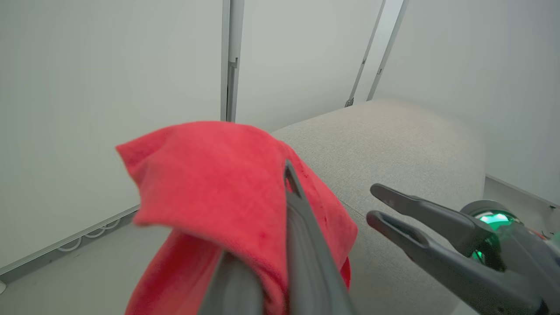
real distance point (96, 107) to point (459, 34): 1.531 m
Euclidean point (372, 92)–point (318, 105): 0.483 m
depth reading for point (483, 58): 1.003 m
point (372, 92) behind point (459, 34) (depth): 0.447 m
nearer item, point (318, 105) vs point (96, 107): point (96, 107)
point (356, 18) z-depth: 1.147 m
